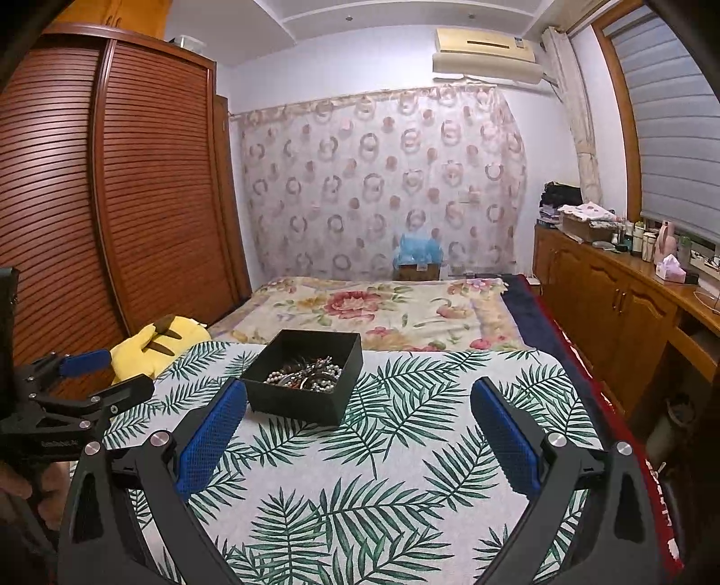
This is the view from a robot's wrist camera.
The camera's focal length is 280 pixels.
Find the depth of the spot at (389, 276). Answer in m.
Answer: About 2.25 m.
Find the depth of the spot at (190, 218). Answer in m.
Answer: About 1.05 m.
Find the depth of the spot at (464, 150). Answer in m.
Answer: About 1.74 m.
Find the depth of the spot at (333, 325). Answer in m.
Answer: About 1.14 m.
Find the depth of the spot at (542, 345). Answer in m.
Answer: About 0.82 m.
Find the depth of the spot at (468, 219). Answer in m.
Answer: About 1.95 m.
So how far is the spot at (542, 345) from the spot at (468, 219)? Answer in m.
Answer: About 1.39 m.
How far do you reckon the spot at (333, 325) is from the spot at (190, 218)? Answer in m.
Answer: About 0.82 m.
